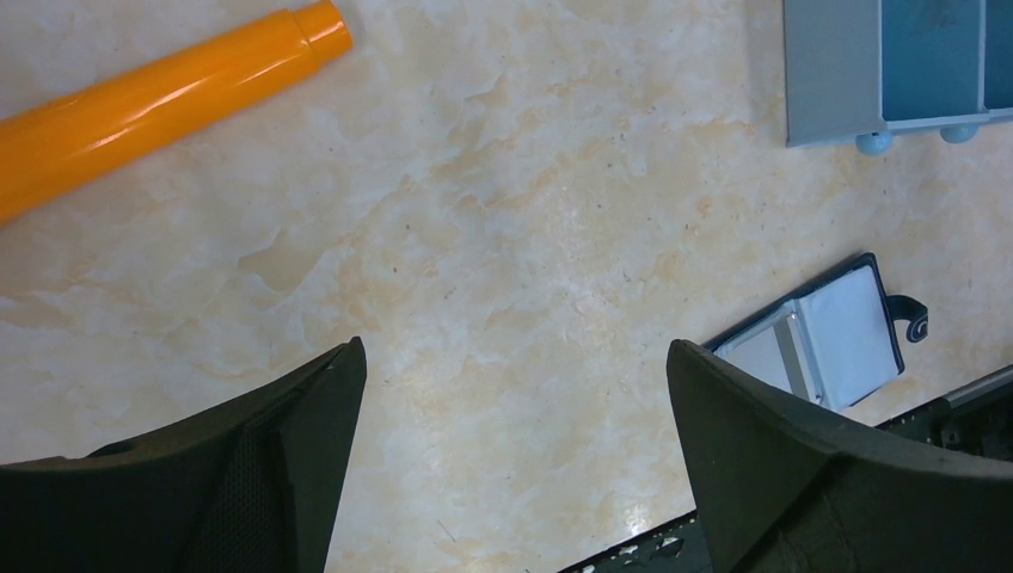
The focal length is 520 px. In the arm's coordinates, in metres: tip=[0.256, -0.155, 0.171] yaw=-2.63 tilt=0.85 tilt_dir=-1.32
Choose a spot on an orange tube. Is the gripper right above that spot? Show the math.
Orange tube: at (93, 130)
Where the gripper would land: (440, 304)
Gap right in the picture ~ -0.153 m
Gap up in the picture ~ 0.083 m
Picture right, in the arm's axes = (cos(yaw), sin(yaw)) = (cos(-2.63), sin(-2.63)) = (-0.872, -0.490)
Picture up, in the arm's axes = (-sin(yaw), cos(yaw)) = (0.490, -0.872)
Move = gap right * picture right + gap up * picture up = -0.153 * (-0.872, -0.490) + 0.083 * (0.490, -0.872) = (0.174, 0.003) m
New position = tip + move = (0.256, -0.155) + (0.174, 0.003) = (0.430, -0.152) m
Distance to move = sqrt(0.174**2 + 0.003**2) = 0.174 m
Lined up (within 0.02 m)? 0.174 >= 0.02, so no
